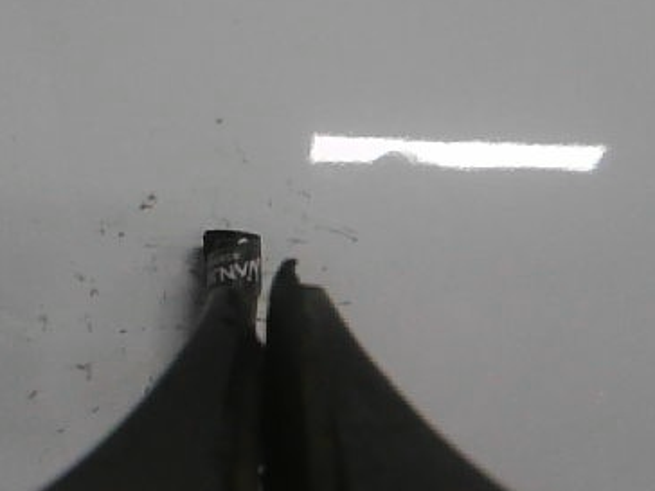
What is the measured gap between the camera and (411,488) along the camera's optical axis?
0.254 ft

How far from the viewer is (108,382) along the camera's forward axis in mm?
337

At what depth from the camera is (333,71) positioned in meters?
0.338

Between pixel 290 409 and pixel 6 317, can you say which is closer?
pixel 290 409

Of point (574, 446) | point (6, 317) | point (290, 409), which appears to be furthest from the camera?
point (574, 446)

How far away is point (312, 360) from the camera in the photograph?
0.340 ft

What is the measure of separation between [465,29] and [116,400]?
0.640ft

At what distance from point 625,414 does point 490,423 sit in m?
0.052

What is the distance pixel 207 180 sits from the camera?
0.336m

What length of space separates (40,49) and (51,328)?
0.107 metres

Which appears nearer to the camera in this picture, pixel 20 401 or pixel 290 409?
pixel 290 409

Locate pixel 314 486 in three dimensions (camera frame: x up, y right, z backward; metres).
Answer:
(-0.022, -0.001, -0.084)

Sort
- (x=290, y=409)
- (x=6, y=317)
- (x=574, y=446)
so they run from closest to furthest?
(x=290, y=409)
(x=6, y=317)
(x=574, y=446)

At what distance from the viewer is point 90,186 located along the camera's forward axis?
33.3 cm

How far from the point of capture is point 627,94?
0.349 m

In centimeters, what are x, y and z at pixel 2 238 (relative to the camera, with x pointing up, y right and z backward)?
(0.3, -12.3, -33.1)

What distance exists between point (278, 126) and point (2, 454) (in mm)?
161

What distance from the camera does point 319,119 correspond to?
339 millimetres

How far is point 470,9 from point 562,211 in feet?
0.282

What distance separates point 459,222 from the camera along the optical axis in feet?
1.137

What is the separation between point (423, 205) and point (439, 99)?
42mm

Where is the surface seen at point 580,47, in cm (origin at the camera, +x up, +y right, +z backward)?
(7.7, 9.9, -34.6)
